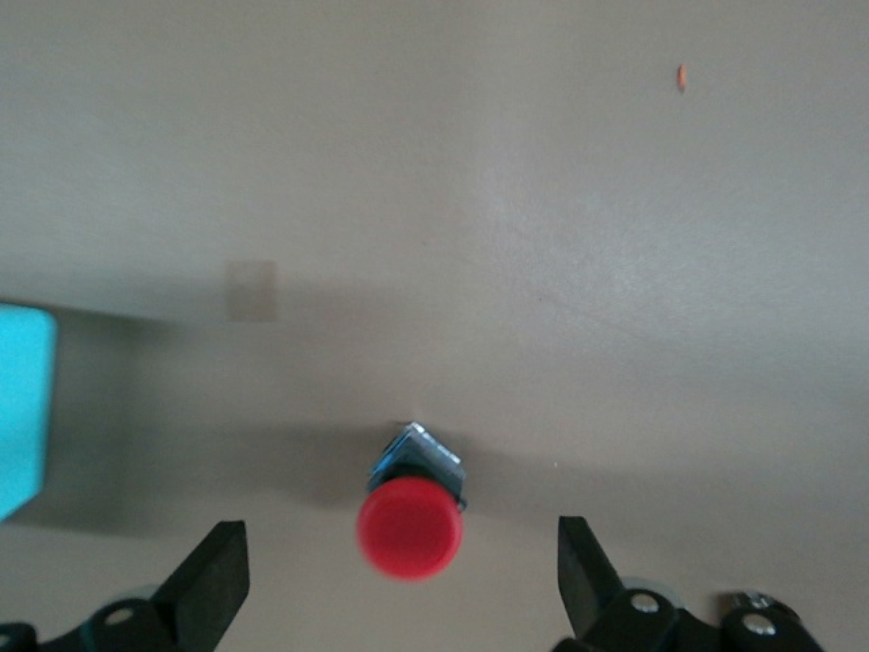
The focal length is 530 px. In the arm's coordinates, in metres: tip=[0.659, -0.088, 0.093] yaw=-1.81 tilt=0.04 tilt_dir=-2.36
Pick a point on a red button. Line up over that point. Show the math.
Red button: pixel (410, 524)
Going straight down, the gripper lands at: (407, 496)
Offset right in the image ≈ 0.001 m
Offset up in the image ≈ -0.010 m
Image right, in the arm's axes = (cos(yaw), sin(yaw)) = (cos(-1.81), sin(-1.81)) = (-0.237, -0.972)
Image up, in the arm's axes = (-sin(yaw), cos(yaw)) = (0.972, -0.237)
Move = offset right × image right + offset up × image up = 0.001 × (-0.237, -0.972) + (-0.010) × (0.972, -0.237) = (-0.010, 0.001) m
New position = tip + move = (0.659, -0.088) + (-0.010, 0.001) = (0.649, -0.087) m
Length of the move = √((-0.010)² + 0.001²) = 0.010 m
Already lined up (within 0.02 m)? 0.010 < 0.02, so yes
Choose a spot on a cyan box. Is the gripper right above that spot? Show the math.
Cyan box: pixel (23, 404)
Going straight down, the gripper lands at: (407, 496)
Offset right in the image ≈ -0.170 m
Offset up in the image ≈ 0.025 m
Image right, in the arm's axes = (cos(yaw), sin(yaw)) = (cos(-1.81), sin(-1.81)) = (-0.237, -0.972)
Image up, in the arm's axes = (-sin(yaw), cos(yaw)) = (0.972, -0.237)
Move = offset right × image right + offset up × image up = -0.170 × (-0.237, -0.972) + 0.025 × (0.972, -0.237) = (0.065, 0.159) m
New position = tip + move = (0.659, -0.088) + (0.065, 0.159) = (0.724, 0.071) m
Length of the move = √(0.065² + 0.159²) = 0.172 m
Lined up (within 0.02 m)? 0.172 ≥ 0.02, so no
